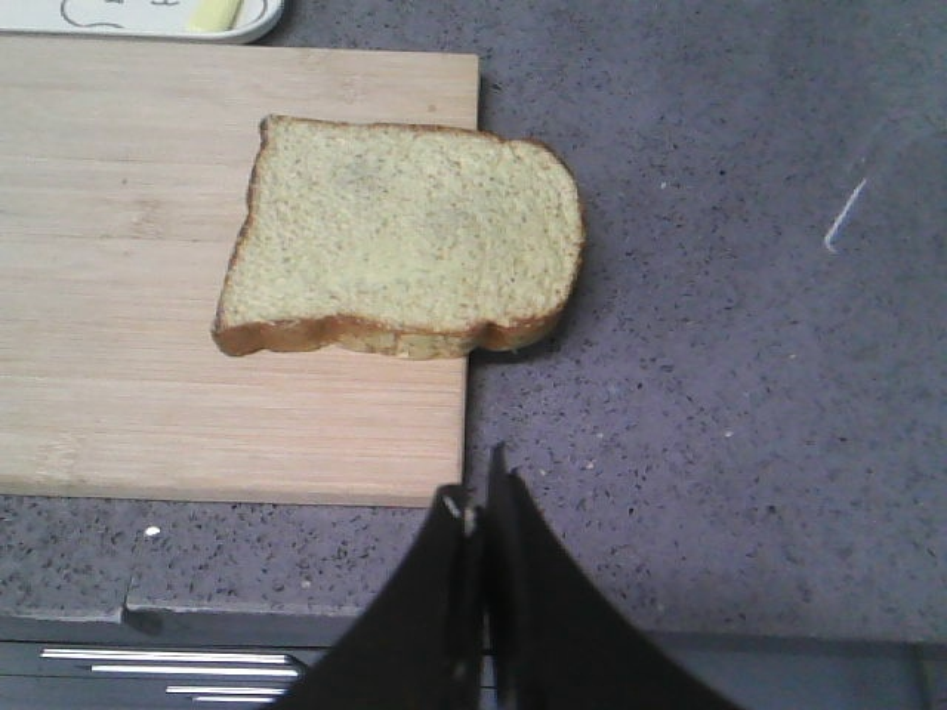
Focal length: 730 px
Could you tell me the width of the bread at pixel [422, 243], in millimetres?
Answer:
138
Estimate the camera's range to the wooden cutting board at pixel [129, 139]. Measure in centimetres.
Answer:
35
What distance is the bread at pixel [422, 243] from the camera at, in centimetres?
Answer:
30
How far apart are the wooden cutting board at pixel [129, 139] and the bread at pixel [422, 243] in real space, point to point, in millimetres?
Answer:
159
